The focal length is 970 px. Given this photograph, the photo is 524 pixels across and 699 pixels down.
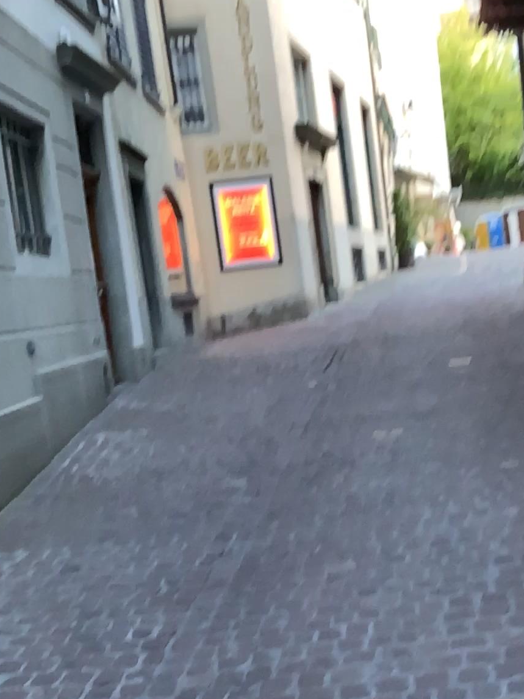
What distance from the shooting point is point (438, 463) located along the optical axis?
467cm

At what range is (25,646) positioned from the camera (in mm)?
3346

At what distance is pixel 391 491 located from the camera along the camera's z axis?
4.39 m

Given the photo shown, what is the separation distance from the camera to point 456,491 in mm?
4201

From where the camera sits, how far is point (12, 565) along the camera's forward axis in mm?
4198

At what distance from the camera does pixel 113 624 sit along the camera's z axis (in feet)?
11.3

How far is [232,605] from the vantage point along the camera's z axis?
3.43m

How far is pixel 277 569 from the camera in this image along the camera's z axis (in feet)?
12.1

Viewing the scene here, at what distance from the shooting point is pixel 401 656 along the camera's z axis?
278cm
